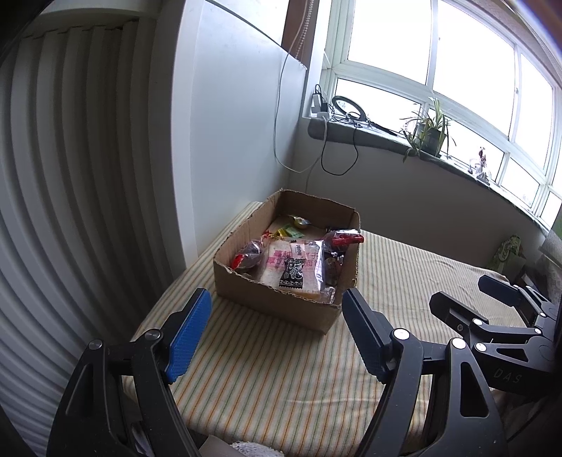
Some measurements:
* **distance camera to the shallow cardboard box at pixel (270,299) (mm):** 234
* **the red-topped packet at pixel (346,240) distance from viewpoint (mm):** 306
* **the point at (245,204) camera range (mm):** 499
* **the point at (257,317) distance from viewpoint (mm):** 258
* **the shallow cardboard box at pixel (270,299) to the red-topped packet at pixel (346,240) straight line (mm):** 145
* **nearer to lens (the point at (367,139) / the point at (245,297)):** point at (245,297)
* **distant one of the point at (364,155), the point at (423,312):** point at (364,155)
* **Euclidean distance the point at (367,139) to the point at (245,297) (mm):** 710
